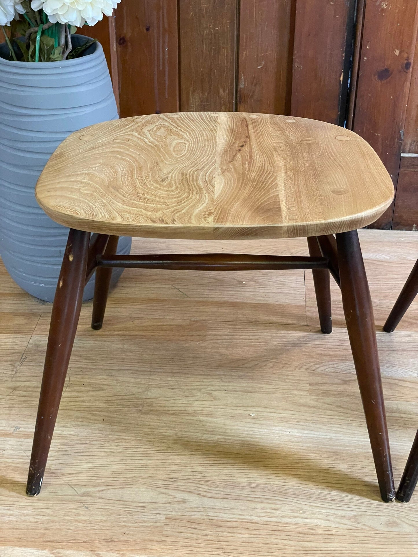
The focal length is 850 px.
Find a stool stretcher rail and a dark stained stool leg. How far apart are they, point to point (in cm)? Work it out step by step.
Stool stretcher rail: pixel (213, 262), depth ≈ 112.9 cm
Dark stained stool leg: pixel (365, 355), depth ≈ 102.6 cm
Gap across the image ≈ 21.7 cm
Depth gap = 112.9 − 102.6 = 10.3 cm
Straight-line distance = √(gap across the image² + depth gap²) = √(21.7² + 10.3²) = 24.0 cm
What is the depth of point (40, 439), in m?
1.07
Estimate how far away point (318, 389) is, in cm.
123.0
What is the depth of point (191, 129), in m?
1.14
